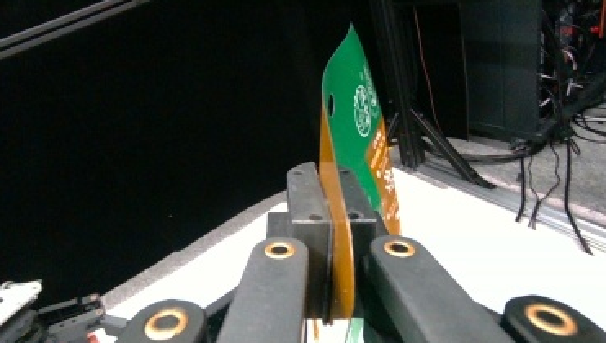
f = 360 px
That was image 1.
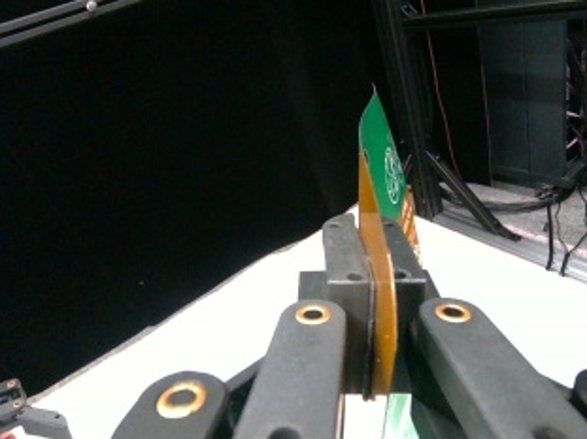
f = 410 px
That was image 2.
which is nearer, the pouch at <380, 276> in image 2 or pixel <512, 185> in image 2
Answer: The pouch at <380, 276> in image 2, by the look of it.
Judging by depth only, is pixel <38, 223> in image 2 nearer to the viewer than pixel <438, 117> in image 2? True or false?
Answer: True.
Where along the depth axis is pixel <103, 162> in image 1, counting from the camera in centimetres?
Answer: That's 106.9 cm.
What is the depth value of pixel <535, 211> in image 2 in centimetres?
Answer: Estimated at 149.7 cm.
